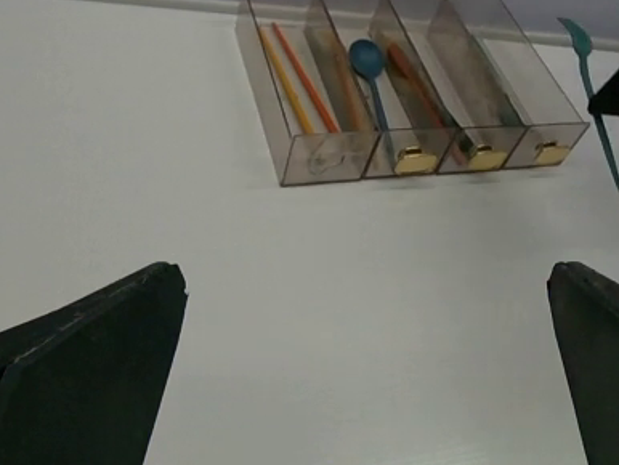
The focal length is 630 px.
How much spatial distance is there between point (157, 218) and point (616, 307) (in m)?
0.434

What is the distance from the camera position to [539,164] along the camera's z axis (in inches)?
24.60

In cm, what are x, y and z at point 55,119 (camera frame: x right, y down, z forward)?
(-20.8, -9.4, 54.1)

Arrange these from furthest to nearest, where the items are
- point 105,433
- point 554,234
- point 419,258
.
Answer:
point 554,234 → point 419,258 → point 105,433

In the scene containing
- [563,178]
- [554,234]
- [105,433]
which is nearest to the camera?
[105,433]

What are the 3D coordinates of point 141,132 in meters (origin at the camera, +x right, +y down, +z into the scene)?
(-0.141, -0.086, 0.552)

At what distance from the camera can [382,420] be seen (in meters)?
0.444

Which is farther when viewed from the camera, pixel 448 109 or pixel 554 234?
pixel 448 109

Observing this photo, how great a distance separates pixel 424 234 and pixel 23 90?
0.361m

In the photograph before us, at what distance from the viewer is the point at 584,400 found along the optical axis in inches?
4.97

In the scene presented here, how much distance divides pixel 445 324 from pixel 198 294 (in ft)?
0.634

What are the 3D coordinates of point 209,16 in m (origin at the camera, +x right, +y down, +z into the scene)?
(-0.103, -0.226, 0.663)

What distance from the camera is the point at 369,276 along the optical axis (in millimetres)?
512

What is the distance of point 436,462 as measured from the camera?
1.423 ft

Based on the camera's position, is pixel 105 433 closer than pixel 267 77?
Yes

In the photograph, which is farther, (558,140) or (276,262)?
(558,140)

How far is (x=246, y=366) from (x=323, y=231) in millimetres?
135

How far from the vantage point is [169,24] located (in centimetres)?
64.0

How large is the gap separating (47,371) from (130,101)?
1.649 ft

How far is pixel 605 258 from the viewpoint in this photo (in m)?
0.576

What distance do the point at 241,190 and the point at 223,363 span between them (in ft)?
0.507

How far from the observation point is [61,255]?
1.545ft

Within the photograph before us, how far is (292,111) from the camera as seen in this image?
1.975 ft
